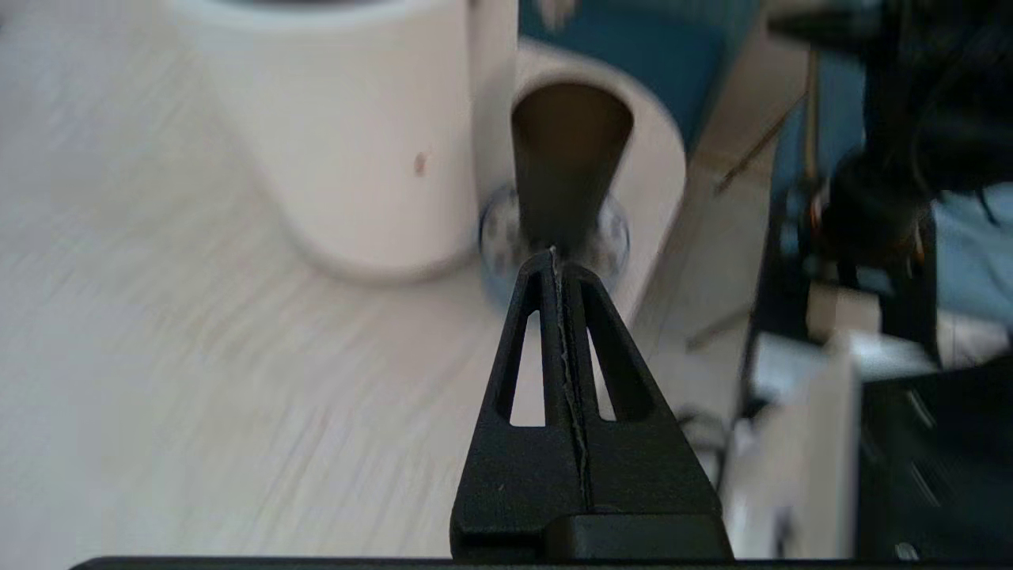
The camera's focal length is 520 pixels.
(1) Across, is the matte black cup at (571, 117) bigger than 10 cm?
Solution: nope
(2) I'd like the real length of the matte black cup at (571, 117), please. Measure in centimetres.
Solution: About 11.7 cm, I think.
